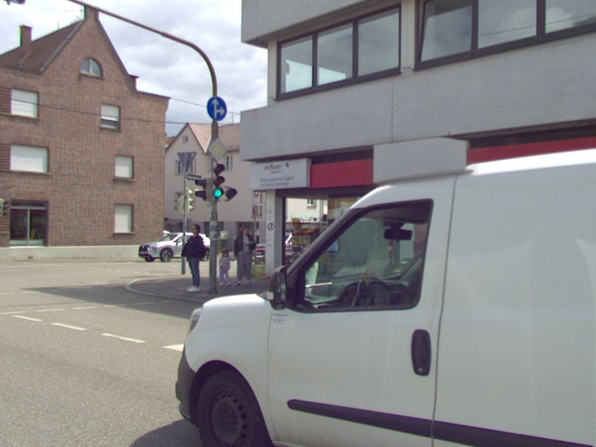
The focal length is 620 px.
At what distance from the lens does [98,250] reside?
37042mm

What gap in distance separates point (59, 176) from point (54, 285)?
18.4 m

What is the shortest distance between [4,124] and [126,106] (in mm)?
7666

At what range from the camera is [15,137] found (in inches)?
1320

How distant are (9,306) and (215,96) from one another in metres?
6.46

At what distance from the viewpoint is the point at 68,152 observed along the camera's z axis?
35699 millimetres

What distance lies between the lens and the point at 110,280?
20.9 meters

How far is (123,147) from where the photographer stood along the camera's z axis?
38369 millimetres

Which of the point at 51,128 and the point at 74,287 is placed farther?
the point at 51,128

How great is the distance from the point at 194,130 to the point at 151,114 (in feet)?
40.0

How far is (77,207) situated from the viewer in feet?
118

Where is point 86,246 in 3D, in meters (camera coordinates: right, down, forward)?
(-12.57, 1.28, 36.54)

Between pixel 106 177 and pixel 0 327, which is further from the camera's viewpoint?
pixel 106 177

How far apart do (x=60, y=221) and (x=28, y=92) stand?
23.3ft

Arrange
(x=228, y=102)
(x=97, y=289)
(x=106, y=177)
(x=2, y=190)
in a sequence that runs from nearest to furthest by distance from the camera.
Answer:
(x=228, y=102) → (x=97, y=289) → (x=2, y=190) → (x=106, y=177)

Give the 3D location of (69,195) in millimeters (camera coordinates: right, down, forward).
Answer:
(-13285, -1591, 35701)

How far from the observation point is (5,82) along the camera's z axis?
109ft

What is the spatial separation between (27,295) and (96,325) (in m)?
5.87

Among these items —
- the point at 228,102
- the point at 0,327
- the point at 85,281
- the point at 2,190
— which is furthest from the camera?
the point at 2,190

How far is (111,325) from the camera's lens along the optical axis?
1016 cm

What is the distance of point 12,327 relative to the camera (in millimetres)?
9600

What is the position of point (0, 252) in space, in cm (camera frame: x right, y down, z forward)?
(-1583, 149, 3285)

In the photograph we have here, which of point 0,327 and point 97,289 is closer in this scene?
point 0,327
